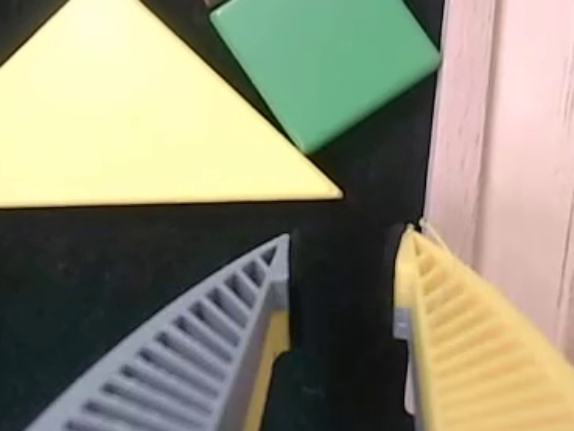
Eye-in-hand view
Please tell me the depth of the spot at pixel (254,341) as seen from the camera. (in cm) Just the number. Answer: 10.9
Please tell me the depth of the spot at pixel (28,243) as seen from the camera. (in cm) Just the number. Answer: 16.2
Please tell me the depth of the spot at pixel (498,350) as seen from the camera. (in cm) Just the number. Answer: 9.9
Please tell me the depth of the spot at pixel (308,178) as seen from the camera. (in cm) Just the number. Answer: 15.6
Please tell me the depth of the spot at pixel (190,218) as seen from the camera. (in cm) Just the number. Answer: 15.9
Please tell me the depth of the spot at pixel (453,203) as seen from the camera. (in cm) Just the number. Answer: 15.1
